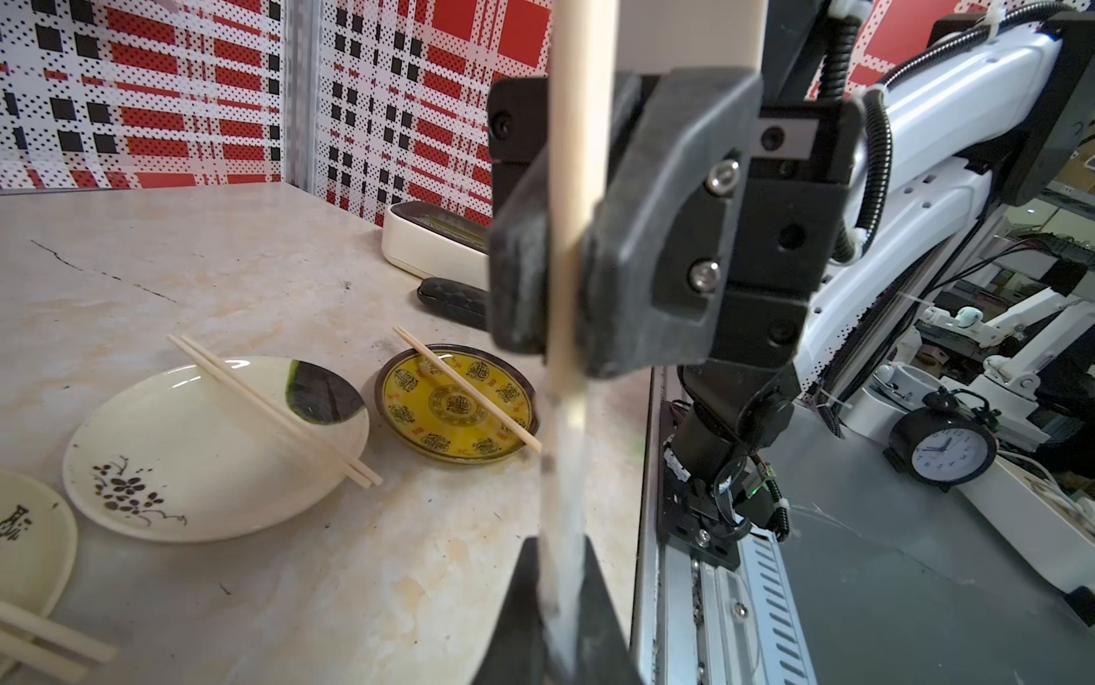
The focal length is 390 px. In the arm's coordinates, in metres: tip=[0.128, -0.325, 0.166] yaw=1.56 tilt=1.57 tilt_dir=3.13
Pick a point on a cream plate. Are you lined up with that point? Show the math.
Cream plate: pixel (184, 467)
Where the gripper would land, going straight down: below the image
Error right in the image ≈ -0.185 m
Error up in the image ≈ 0.115 m
Image right, in the arm's axes = (cos(yaw), sin(yaw)) = (cos(1.56), sin(1.56)) = (0.011, 1.000)
Image up, in the arm's axes = (-sin(yaw), cos(yaw)) = (-1.000, 0.011)
Move = error right * image right + error up * image up = -0.185 * (0.011, 1.000) + 0.115 * (-1.000, 0.011) = (-0.117, -0.184) m
Goal = tip + move = (0.128, -0.325) + (-0.117, -0.184) = (0.011, -0.509) m
Distance to move = sqrt((-0.117)^2 + (-0.184)^2) = 0.218 m
Lined up (within 0.02 m)? 0.218 >= 0.02, so no
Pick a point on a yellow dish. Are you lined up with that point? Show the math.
Yellow dish: pixel (439, 419)
Where the gripper would land, going straight down: below the image
Error right in the image ≈ -0.053 m
Error up in the image ≈ 0.208 m
Image right, in the arm's axes = (cos(yaw), sin(yaw)) = (cos(1.56), sin(1.56)) = (0.011, 1.000)
Image up, in the arm's axes = (-sin(yaw), cos(yaw)) = (-1.000, 0.011)
Move = error right * image right + error up * image up = -0.053 * (0.011, 1.000) + 0.208 * (-1.000, 0.011) = (-0.209, -0.051) m
Goal = tip + move = (0.128, -0.325) + (-0.209, -0.051) = (-0.081, -0.376) m
Distance to move = sqrt((-0.209)^2 + (-0.051)^2) = 0.215 m
Lined up (within 0.02 m)? 0.215 >= 0.02, so no
